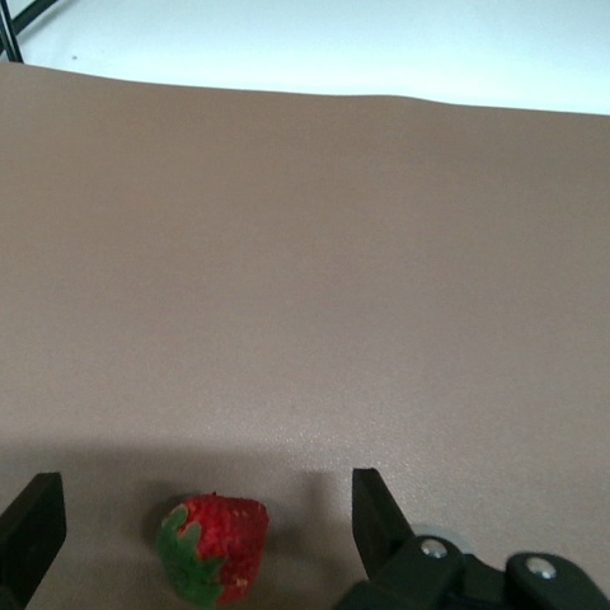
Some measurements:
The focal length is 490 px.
### Give the lateral move that would center the gripper on the strawberry. No need to be exact. Tell me briefly.
Estimate: 2 mm to the right.

